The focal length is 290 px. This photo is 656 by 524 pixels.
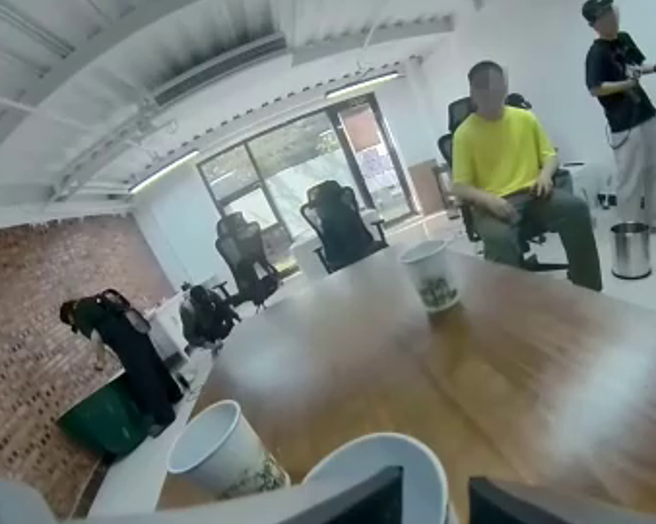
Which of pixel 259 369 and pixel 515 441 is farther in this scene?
pixel 259 369

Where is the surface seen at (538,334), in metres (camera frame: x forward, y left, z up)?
(0.239, -0.212, -0.070)

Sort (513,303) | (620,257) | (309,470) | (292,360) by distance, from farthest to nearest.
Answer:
(620,257) > (292,360) > (513,303) > (309,470)

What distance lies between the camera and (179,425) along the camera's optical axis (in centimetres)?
234.0

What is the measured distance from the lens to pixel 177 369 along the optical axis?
3.854 m

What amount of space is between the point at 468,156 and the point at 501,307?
1.334m

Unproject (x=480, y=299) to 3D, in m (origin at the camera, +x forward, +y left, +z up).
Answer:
(0.366, -0.208, -0.048)

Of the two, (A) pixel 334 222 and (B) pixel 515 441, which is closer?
(B) pixel 515 441

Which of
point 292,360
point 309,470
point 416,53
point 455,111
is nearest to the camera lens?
point 309,470

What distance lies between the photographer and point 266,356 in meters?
0.565

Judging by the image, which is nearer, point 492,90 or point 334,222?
point 492,90

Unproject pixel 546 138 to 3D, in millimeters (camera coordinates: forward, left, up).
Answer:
(1296, -1122, 753)

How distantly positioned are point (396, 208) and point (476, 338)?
5535 mm

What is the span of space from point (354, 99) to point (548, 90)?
352.9cm

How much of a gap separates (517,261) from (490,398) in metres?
1.212

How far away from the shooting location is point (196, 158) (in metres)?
5.250

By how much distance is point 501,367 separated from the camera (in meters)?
0.228

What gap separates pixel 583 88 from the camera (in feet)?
6.636

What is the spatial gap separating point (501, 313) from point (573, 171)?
2.965 meters

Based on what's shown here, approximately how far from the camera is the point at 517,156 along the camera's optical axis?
1305mm

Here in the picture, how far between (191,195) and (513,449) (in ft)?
19.368

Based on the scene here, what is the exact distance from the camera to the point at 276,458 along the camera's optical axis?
278 mm

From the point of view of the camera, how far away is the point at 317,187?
8.844 ft
